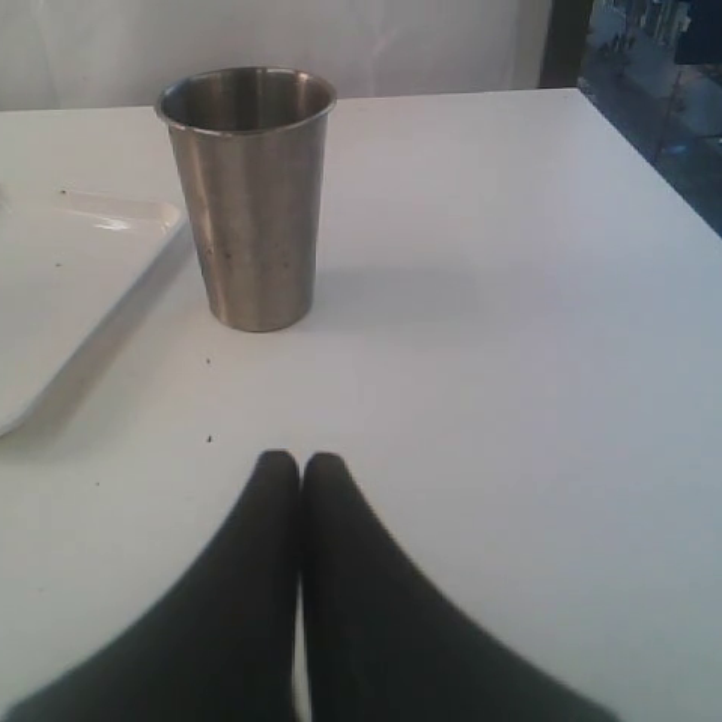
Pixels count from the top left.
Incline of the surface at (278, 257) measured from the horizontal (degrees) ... 80
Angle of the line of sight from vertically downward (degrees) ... 52
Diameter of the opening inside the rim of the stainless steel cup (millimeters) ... 79
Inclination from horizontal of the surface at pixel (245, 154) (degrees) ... 79
